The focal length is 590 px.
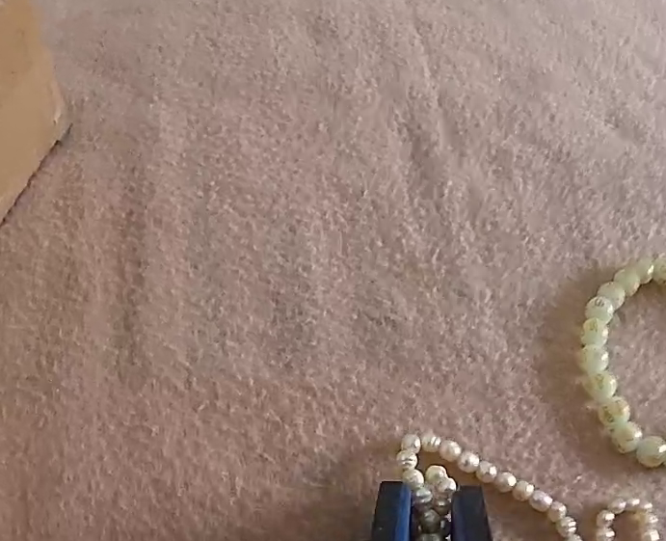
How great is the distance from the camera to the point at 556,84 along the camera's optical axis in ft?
0.70

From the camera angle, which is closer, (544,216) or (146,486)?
(146,486)

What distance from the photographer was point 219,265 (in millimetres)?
155

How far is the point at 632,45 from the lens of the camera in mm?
240

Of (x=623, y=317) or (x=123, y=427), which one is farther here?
(x=623, y=317)

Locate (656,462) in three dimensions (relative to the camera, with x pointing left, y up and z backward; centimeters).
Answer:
(-7.9, -4.6, -12.5)

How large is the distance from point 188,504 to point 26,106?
4.78 inches

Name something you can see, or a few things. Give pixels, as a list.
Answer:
- white pearl necklace (577,532)

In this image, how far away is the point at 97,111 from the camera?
0.19m

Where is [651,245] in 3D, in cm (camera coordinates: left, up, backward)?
(-9.9, 1.0, -16.9)

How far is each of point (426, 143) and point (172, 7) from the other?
0.13 m

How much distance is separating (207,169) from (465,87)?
0.314 feet

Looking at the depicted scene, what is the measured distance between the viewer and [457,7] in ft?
0.79

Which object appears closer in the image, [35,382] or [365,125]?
[35,382]

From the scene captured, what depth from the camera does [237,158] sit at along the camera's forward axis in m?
0.18

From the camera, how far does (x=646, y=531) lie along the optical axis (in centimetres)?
11.7

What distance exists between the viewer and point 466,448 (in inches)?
5.10

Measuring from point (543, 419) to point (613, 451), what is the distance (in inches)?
0.81
